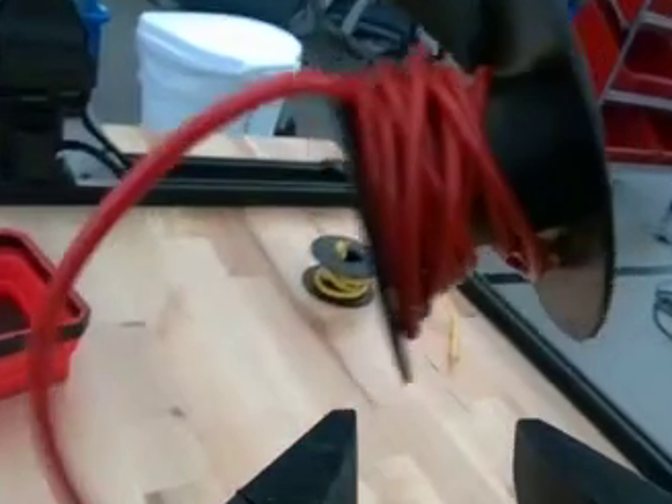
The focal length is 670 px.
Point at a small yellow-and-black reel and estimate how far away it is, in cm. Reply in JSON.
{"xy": [341, 275], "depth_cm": 57.6}
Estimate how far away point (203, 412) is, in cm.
43.6
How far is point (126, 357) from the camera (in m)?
0.456
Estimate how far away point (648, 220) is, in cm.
349.7
